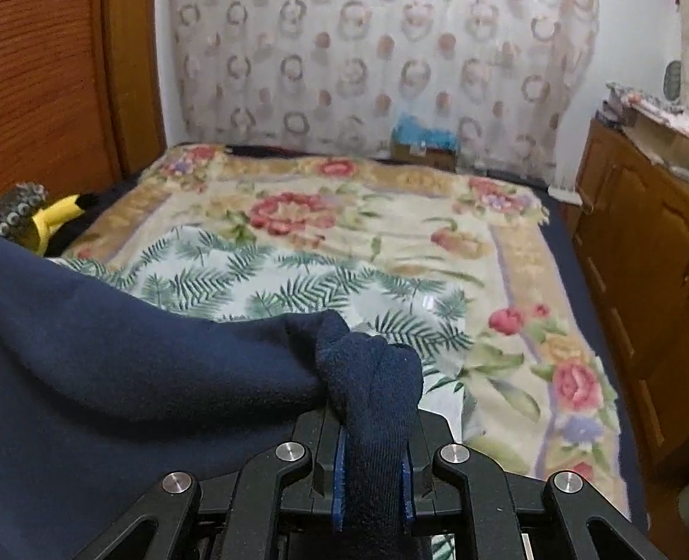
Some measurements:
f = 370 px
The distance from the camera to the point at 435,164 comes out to 1.58 m.
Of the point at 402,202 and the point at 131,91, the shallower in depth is the point at 402,202.
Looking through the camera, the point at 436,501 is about 0.07 m away.
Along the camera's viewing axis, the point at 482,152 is 1.73 m out.
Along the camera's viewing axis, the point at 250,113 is 1.90 m out.
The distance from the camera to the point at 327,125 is 1.87 m.
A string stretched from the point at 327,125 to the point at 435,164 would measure 0.66 m.
